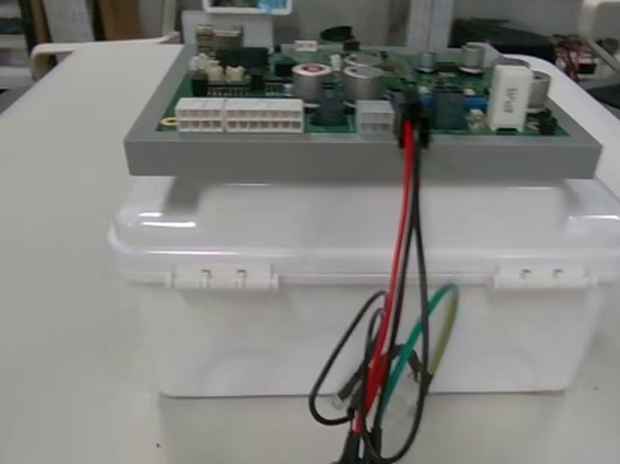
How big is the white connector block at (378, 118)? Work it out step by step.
True size ≈ 1.6 cm
Endpoints: (356, 118), (394, 118)
Size in the image = 394 - 356 = 38 px
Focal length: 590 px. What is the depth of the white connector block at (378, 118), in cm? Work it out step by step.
Distance = focal length * true size / size in the image = 590 * 1.6 / 38 = 24.8 cm
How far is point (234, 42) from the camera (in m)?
0.33
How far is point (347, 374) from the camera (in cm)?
32.2
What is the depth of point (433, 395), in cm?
32.1
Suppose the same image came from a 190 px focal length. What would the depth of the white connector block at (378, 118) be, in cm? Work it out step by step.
Distance = focal length * true size / size in the image = 190 * 1.6 / 38 = 8.0 cm
